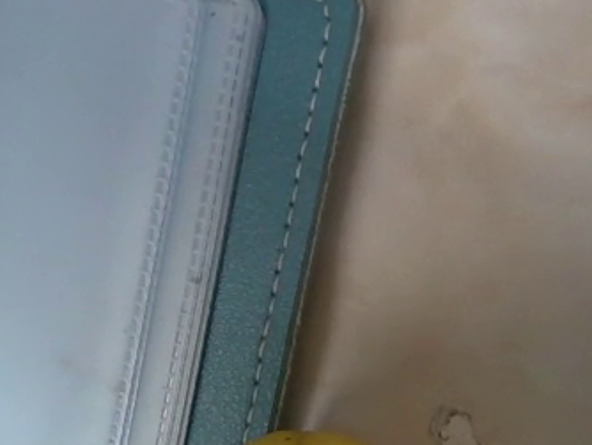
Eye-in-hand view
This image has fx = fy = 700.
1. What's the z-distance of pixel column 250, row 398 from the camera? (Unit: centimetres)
8.8 centimetres.
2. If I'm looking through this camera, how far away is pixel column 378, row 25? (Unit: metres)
0.092 metres.
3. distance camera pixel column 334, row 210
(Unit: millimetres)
94 millimetres.
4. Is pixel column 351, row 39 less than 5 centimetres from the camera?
Nope.
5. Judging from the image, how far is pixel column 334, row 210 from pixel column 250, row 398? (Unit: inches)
1.1 inches.
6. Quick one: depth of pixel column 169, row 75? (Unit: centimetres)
9.1 centimetres.
